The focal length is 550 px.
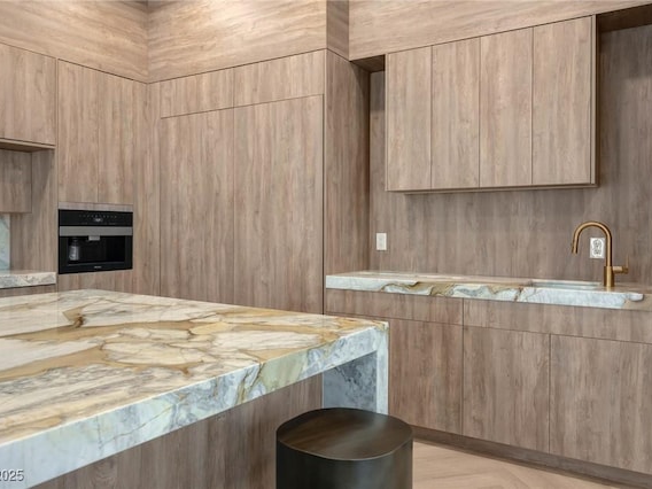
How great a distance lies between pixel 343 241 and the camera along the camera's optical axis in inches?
145

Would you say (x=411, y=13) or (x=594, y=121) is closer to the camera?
(x=594, y=121)

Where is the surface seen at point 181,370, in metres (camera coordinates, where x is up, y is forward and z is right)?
(-0.25, 1.11, -0.29)

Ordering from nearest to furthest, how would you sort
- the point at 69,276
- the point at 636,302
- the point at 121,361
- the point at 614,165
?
the point at 121,361 < the point at 636,302 < the point at 614,165 < the point at 69,276

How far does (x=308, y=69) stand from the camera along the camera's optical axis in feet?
11.8

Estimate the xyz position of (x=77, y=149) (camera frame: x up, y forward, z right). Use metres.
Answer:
(0.67, 3.88, -1.75)

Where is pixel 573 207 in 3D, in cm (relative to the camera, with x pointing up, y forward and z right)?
(22, 325, 146)

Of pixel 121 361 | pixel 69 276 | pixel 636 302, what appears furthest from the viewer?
pixel 69 276

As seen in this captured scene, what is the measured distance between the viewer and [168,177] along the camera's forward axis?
14.1 ft

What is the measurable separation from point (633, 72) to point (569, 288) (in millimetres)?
1271

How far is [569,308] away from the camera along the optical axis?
2756 millimetres

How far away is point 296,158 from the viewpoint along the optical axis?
3664 mm

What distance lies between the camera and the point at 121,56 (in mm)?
4191

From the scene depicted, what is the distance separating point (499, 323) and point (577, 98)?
4.20ft

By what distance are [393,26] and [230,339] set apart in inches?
108

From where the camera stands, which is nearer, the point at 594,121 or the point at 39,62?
the point at 594,121

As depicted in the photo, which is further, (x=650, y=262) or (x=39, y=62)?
(x=39, y=62)

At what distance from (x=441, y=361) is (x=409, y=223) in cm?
105

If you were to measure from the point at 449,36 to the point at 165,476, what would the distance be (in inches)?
114

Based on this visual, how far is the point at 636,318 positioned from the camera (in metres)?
2.61

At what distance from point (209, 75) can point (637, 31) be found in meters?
2.78

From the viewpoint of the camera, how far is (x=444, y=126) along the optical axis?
11.0 feet

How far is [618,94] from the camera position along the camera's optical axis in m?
3.13
